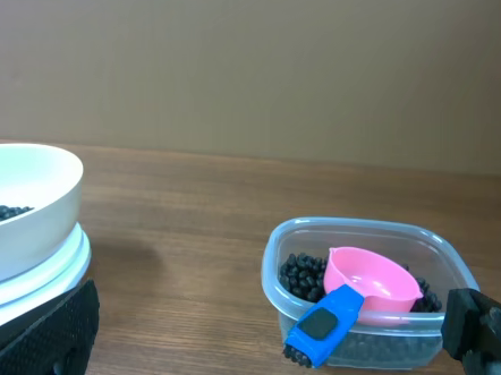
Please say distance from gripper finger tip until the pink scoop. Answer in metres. Around 0.236 meters
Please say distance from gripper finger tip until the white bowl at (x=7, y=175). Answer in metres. Around 0.391 meters
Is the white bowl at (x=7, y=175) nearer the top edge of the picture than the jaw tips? Yes
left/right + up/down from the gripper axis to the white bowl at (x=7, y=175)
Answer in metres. Left: 0.277 meters / down: 0.087 meters
